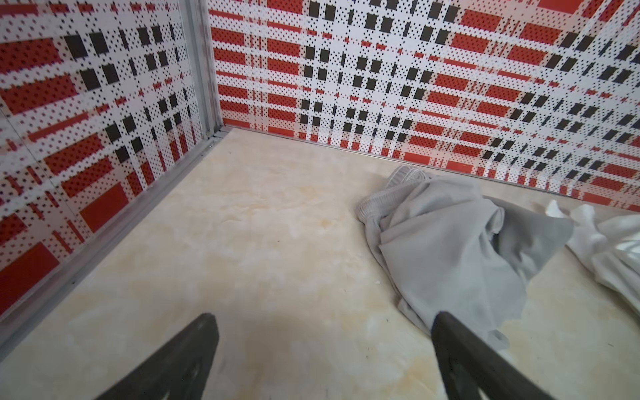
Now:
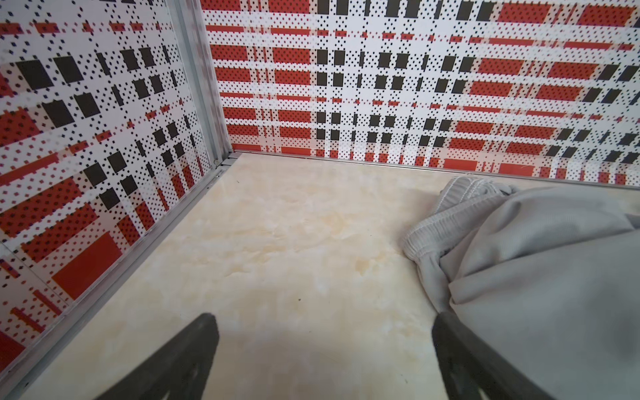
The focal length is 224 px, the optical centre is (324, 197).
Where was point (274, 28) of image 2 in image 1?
[270, 22]
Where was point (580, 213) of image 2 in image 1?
[455, 190]
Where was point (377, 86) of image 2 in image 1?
[354, 84]
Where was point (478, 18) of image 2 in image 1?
[436, 41]
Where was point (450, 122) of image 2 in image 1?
[411, 122]
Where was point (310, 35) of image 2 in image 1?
[301, 33]
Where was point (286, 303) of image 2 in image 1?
[268, 242]
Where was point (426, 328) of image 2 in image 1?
[364, 263]
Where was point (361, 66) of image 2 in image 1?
[342, 65]
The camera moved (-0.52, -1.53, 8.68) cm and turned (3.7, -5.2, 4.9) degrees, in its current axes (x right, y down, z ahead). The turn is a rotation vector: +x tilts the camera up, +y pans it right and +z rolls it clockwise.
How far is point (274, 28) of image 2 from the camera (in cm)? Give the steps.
In image 1: (270, 22)
Lens distortion: small, but non-square pixels can throw off triangulation
Estimated depth ~ 38.4 cm
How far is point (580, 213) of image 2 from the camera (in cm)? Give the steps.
In image 1: (455, 190)
Lens distortion: small
With the camera's turn undone = (455, 190) rotated by (-3.7, 5.2, -4.9) degrees = (483, 192)
Shift in x = 483 - 580 = -97 px
Pixels from centre = 483 - 324 = 159 px
Depth = (focal length * move right - pixels from centre * move ahead) / shift = (224 * (-0.52) - 159 * 8.68) / (-97) = (-116.48 - 1380.12) / (-97) = -1496.6 / (-97) = 15.4 cm
